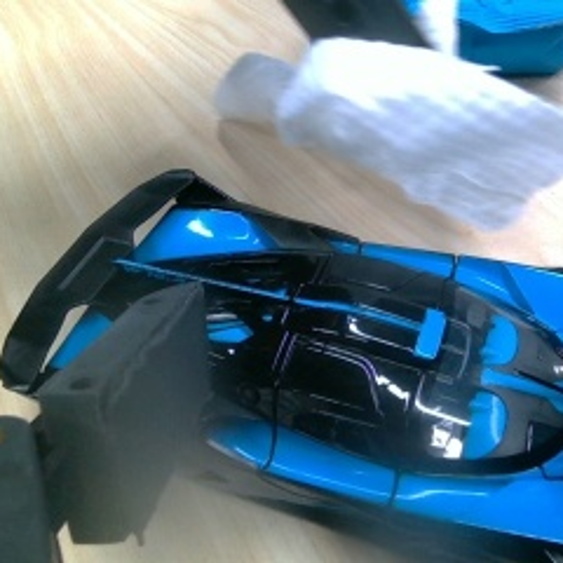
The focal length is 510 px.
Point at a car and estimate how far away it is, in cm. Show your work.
Position in the image: (397, 407)
Endpoints: (346, 512), (411, 250)
Span in the image = √((411 − 346)² + (512 − 250)²) = 270 px
Real span ≈ 5.2 cm
Depth = focal length × real span ÷ span in the image = 510 × 5.2 ÷ 270 = 9.8 cm
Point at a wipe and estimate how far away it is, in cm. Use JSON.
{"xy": [385, 104], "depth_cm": 11.1}
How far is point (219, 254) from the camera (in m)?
0.119
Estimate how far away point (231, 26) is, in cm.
27.9
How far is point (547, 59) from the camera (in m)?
0.209
